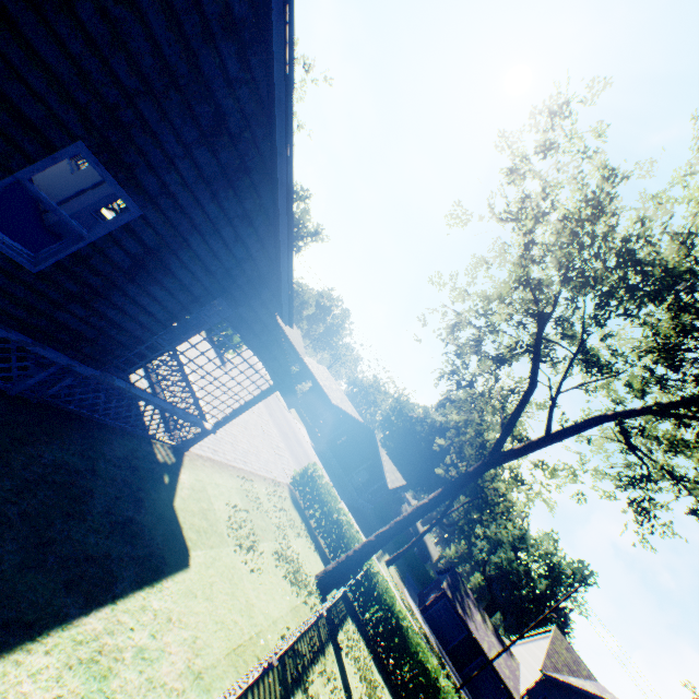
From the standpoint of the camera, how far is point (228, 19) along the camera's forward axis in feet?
12.7

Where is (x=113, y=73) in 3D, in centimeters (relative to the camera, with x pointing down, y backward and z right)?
(-290, -367, -249)

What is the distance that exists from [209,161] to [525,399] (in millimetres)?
14803

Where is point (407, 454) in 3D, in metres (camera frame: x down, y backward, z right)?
(17.93, -59.47, 9.94)

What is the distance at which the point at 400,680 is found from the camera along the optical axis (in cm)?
1438

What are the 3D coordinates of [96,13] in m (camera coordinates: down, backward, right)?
(-3.19, -3.32, -2.40)

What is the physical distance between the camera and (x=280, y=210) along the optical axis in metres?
5.39

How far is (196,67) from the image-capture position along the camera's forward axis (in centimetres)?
401

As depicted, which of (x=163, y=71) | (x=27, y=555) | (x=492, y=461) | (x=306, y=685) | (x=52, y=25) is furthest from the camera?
(x=492, y=461)

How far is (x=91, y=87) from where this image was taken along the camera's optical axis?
12.0ft

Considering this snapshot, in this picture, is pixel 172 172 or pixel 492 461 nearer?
pixel 172 172

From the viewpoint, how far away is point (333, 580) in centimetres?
1343

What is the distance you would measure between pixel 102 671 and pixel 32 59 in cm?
694

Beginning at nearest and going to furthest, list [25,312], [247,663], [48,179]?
1. [25,312]
2. [247,663]
3. [48,179]

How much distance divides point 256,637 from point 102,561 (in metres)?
4.38

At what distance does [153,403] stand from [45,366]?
2204 millimetres

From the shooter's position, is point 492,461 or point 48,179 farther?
point 492,461

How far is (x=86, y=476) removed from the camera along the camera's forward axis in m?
6.18

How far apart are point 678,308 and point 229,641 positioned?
1632 centimetres

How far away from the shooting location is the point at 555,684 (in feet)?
108

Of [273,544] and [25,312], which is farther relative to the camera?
[273,544]

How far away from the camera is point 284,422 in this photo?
30438 mm

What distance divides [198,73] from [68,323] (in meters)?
4.04
